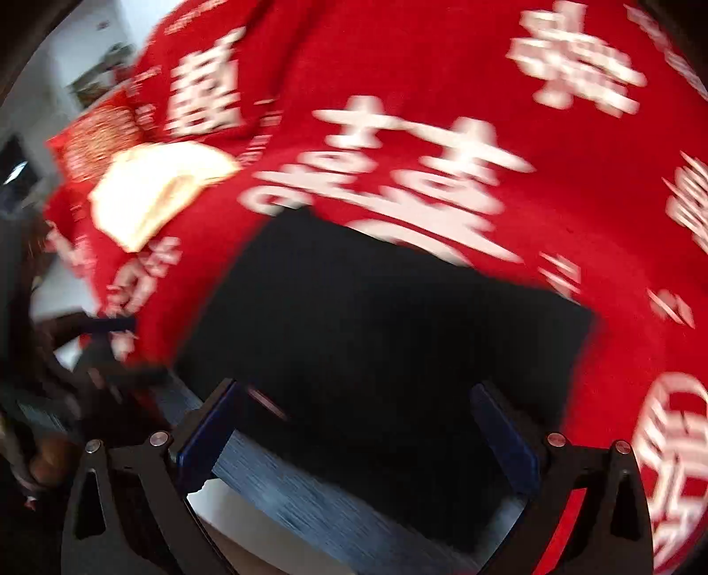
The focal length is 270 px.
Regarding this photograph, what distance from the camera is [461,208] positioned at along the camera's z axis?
272 mm

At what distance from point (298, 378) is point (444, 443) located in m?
0.091

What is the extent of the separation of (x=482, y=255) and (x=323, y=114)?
377mm

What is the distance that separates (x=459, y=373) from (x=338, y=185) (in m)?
0.263

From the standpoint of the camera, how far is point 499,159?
12.07 inches

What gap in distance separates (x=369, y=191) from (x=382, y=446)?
26.4 centimetres

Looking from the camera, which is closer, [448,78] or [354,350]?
[354,350]

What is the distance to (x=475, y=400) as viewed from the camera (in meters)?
0.106

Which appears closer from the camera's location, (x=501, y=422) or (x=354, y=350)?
(x=501, y=422)

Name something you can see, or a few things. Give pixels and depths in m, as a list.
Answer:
- red cloth (398, 111): 0.339 m
- folded cream cloth (155, 190): 0.391 m
- pants (389, 336): 0.162 m

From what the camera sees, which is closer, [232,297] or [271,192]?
[232,297]

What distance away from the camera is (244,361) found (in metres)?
0.163

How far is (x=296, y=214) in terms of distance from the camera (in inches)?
8.90

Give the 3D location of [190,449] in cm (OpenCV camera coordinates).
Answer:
(-4.9, 4.4, 6.3)

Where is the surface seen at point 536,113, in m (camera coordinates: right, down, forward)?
(0.240, -0.251, 0.242)

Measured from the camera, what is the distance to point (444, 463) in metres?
0.122

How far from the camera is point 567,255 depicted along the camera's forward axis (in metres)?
0.226

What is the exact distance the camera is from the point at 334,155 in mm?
384
